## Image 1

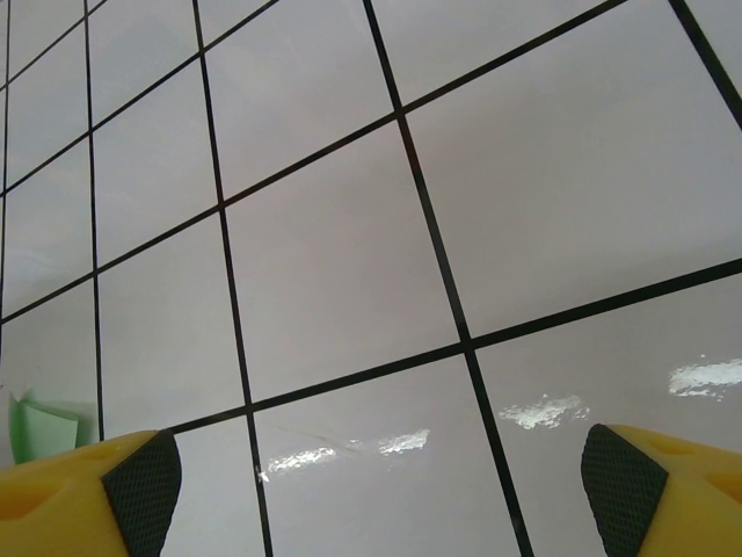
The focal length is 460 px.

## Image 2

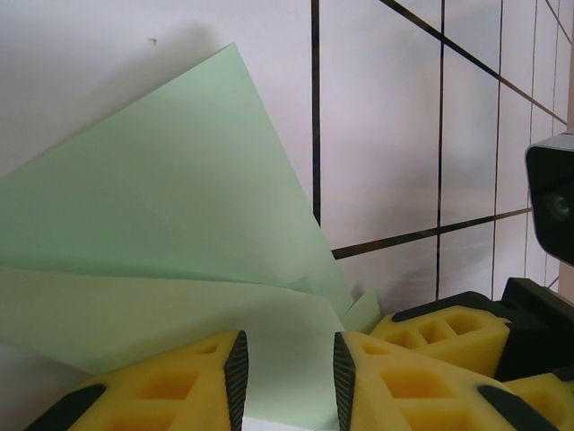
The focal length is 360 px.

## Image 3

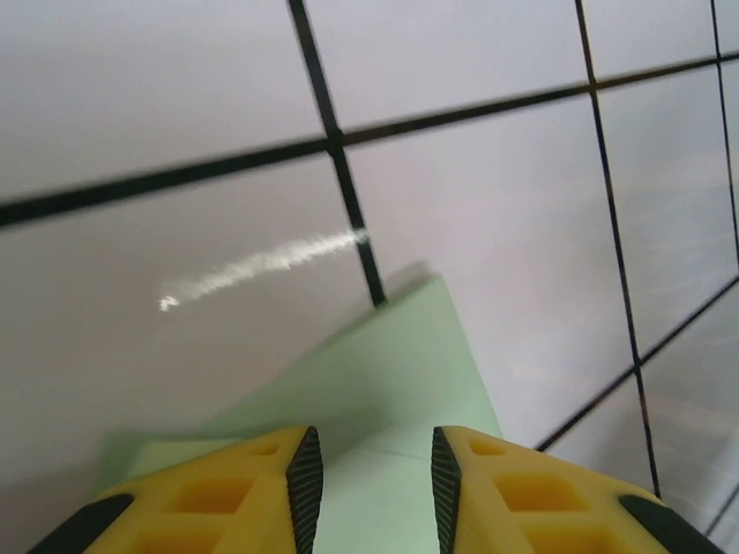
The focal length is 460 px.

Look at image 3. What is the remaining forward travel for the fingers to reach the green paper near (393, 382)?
1.6 cm
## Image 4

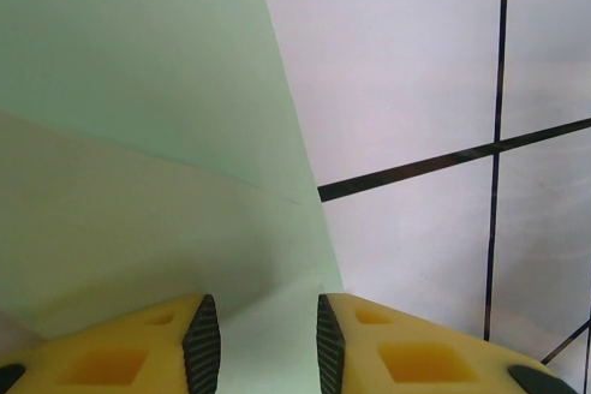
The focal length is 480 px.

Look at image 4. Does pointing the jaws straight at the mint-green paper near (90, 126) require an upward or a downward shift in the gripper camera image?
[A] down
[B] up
B
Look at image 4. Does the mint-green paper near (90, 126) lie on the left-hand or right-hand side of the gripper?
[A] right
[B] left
B
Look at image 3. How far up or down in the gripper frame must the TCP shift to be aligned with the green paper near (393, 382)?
Up: 0.3 cm
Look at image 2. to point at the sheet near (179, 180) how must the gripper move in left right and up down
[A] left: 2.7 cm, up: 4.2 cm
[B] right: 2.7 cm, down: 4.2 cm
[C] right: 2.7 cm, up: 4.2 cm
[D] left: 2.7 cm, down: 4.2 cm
A
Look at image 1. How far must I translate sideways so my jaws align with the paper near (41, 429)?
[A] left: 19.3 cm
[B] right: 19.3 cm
A
